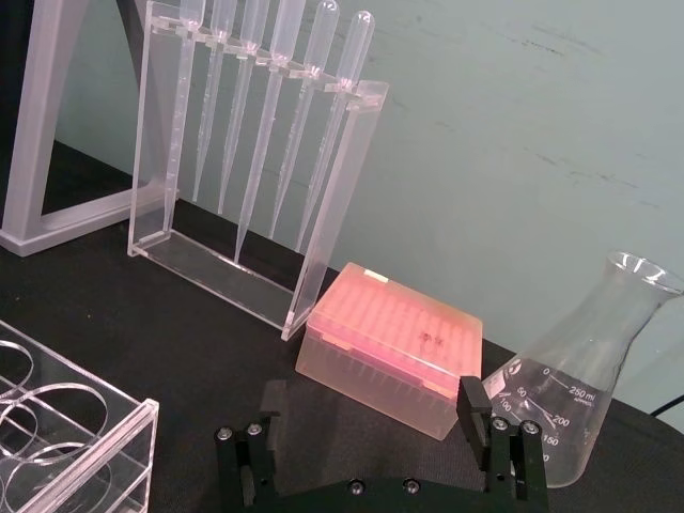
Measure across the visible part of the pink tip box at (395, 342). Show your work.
Physical size ≈ 9.1 cm
Endpoints: (366, 404), (419, 294)
Size in the image = √((419 - 366)² + (404 - 294)²) = 122 px
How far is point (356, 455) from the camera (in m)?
0.253
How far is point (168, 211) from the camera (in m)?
0.344
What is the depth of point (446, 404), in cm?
26.4
